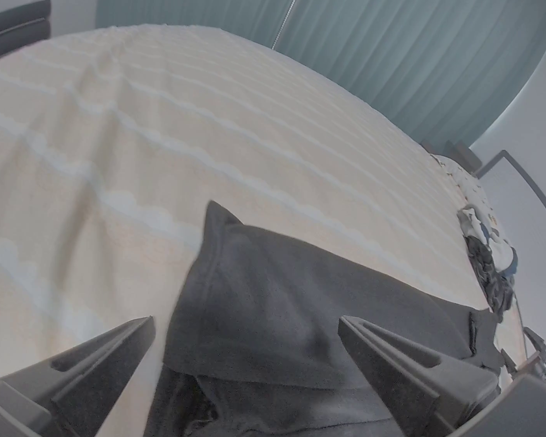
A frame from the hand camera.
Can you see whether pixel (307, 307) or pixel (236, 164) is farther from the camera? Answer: Pixel (236, 164)
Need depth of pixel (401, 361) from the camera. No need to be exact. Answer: About 52 millimeters
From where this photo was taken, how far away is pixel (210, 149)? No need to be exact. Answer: About 178 millimeters
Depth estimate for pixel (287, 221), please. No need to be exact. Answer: About 171 millimeters
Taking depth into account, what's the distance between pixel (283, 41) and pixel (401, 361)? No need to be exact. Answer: About 1604 millimeters
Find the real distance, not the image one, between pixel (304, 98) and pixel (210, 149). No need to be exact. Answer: About 365 millimeters
